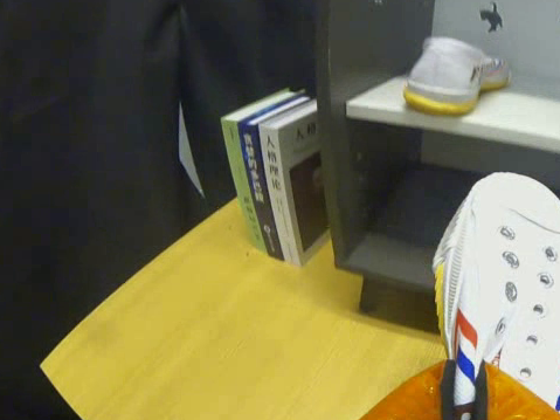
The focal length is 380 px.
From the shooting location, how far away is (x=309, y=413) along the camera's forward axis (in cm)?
37.7

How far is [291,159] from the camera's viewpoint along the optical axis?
1.696 ft

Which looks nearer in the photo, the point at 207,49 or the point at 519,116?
the point at 519,116

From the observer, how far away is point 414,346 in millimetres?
425

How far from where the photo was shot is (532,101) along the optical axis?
32.1 cm

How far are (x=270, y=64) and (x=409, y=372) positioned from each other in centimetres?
73.7

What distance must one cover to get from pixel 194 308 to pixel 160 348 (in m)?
0.10

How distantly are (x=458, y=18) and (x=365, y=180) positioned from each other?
1.040ft

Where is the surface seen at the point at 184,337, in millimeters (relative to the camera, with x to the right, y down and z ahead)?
(-156, 195, 516)

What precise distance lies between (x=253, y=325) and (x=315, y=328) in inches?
3.50

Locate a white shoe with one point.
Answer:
[520, 291]

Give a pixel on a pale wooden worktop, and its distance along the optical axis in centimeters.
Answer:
[216,363], 46.7 centimeters

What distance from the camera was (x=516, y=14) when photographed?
39.4 cm

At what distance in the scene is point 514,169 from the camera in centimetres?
50.3

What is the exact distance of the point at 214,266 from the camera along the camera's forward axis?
65.5cm

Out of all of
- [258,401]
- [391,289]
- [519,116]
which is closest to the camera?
[519,116]

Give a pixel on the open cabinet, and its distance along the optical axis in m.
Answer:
[391, 48], 0.393 m

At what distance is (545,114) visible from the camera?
11.25 inches

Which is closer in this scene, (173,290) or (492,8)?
(492,8)

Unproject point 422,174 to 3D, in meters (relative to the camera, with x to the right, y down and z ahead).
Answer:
(0.218, -0.063, 0.559)
